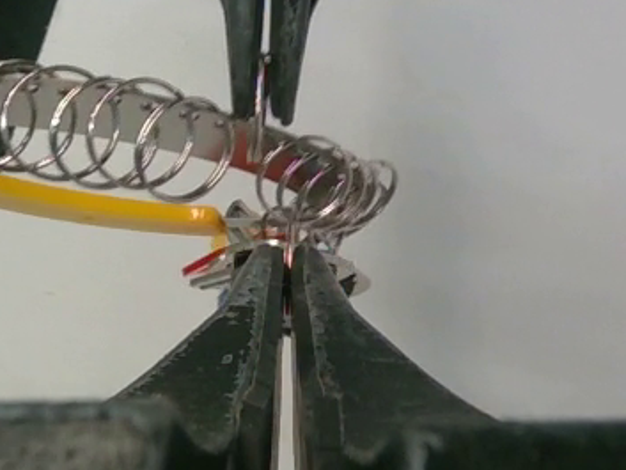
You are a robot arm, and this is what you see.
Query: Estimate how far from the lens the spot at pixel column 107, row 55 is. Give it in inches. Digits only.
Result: 17.1
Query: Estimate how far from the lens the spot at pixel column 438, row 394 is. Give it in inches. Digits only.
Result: 3.2
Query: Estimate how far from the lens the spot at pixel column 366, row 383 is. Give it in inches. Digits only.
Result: 3.3
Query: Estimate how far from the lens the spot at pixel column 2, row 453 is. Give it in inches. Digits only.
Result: 1.3
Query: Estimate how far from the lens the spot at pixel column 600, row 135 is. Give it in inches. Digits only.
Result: 21.2
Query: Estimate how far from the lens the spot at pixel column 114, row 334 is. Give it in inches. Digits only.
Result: 14.8
